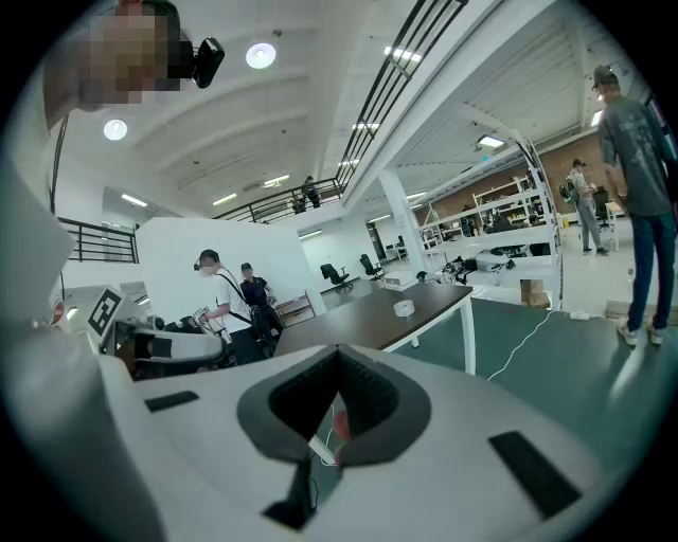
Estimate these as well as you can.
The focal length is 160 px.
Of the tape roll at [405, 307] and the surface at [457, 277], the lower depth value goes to the tape roll at [405, 307].
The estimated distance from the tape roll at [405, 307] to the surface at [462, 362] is ninety-eight centimetres.
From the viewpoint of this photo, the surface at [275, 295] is three hundred twelve centimetres away.
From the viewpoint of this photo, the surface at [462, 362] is one hundred eight centimetres away.
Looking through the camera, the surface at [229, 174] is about five hundred sixty-eight centimetres away.
